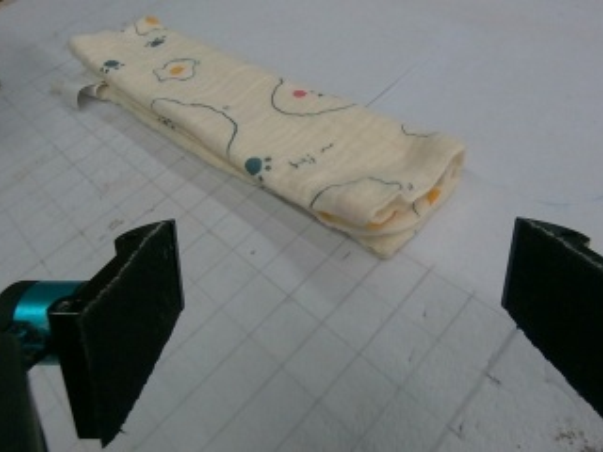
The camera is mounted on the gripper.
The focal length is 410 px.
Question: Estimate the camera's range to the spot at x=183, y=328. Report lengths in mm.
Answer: 175 mm

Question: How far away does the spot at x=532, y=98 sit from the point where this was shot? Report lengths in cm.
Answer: 22.9 cm

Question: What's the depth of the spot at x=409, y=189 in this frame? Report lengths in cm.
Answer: 16.9 cm

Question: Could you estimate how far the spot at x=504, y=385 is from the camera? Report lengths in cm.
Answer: 14.2 cm

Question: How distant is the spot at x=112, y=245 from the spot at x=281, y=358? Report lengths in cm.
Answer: 11.2 cm

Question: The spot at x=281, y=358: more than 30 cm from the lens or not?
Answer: no

